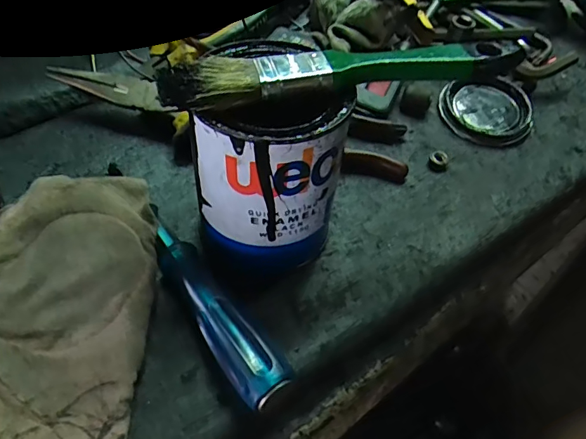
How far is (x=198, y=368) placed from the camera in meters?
0.25

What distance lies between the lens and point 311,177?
0.23 metres

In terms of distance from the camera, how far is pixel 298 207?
24.5 cm

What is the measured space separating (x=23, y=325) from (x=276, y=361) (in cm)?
13.2

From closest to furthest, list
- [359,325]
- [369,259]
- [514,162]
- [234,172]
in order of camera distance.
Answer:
[234,172], [359,325], [369,259], [514,162]

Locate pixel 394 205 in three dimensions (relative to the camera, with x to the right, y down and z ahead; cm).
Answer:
(7.1, -1.0, 33.2)

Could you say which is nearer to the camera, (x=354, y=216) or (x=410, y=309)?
(x=410, y=309)

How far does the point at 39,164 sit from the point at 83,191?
0.07 meters

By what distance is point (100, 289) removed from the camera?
0.811 ft

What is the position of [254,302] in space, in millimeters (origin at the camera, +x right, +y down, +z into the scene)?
(-22, 47, 272)

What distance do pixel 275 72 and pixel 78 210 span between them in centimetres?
13.9

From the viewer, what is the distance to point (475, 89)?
410 mm

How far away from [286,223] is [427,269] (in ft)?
0.33

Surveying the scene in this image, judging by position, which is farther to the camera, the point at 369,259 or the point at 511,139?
the point at 511,139

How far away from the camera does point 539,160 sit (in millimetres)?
369

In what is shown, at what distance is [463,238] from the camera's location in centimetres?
31.1

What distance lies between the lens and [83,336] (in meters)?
0.24

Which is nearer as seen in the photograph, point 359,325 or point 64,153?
point 359,325

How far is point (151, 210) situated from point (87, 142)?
0.10 metres

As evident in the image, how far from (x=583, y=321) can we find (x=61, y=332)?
1720 mm

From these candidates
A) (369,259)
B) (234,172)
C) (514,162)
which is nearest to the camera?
(234,172)

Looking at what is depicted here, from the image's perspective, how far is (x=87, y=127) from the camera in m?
0.35

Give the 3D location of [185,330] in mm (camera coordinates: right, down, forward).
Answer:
(-58, 60, 258)
